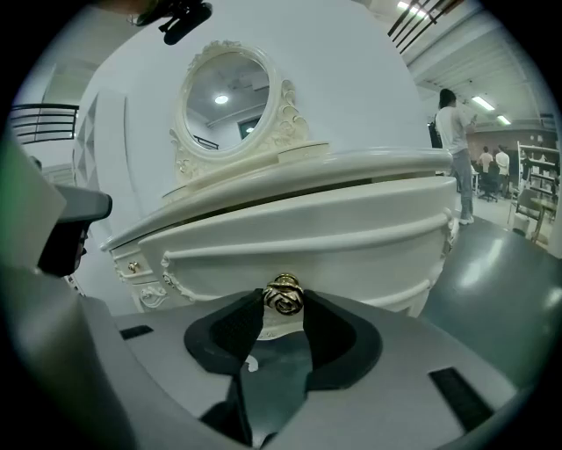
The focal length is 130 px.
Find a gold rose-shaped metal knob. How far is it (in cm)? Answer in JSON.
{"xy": [285, 302], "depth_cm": 7.2}
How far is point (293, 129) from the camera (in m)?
0.442
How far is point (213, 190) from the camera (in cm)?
14.5
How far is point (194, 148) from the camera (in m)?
0.486
